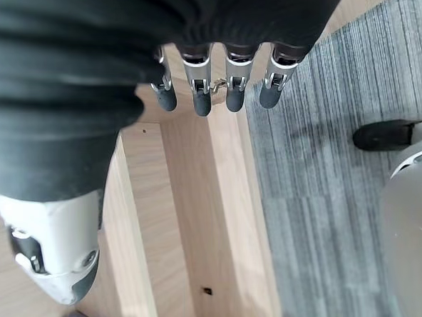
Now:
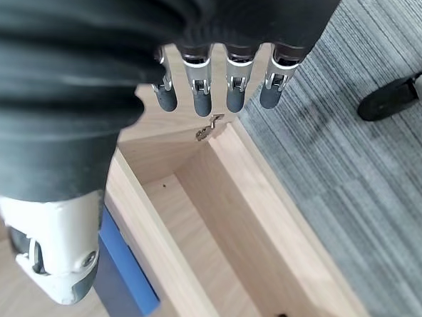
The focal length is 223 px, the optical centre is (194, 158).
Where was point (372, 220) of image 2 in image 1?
[320, 237]
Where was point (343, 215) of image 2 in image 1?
[297, 223]
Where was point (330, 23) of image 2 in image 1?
[368, 37]
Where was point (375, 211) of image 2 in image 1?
[326, 230]
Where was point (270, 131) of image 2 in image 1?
[266, 124]
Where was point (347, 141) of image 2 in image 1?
[331, 159]
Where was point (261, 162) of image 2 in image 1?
[246, 149]
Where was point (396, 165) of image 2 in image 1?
[363, 197]
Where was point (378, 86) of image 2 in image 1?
[382, 119]
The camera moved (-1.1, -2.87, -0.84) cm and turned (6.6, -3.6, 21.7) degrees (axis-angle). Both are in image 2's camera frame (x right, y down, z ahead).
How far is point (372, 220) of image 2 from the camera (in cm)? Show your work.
Match in image 1: (320, 237)
Lens distortion: small
Corrected for the turn = (320, 237) rotated by (-6.6, 3.6, -21.7) degrees = (371, 210)
Parallax in y = 210 − 220 = -10 px
Pixels from centre = 210 − 158 = 52 px
Depth = (focal length × move down − pixels from centre × move ahead) ÷ parallax = (223 × (-2.87) − 52 × (-0.84)) ÷ (-10) = (-640.01 − (-43.68)) ÷ (-10) = -596.33 ÷ (-10) = 59.6 cm
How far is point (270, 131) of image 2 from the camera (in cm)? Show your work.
Match in image 1: (266, 124)
Lens distortion: small
Corrected for the turn = (266, 124) rotated by (-6.6, 3.6, -21.7) degrees = (267, 122)
Parallax in y = 122 − 131 = -9 px, too small to triangulate
Estimated depth ≈ 69.3 cm
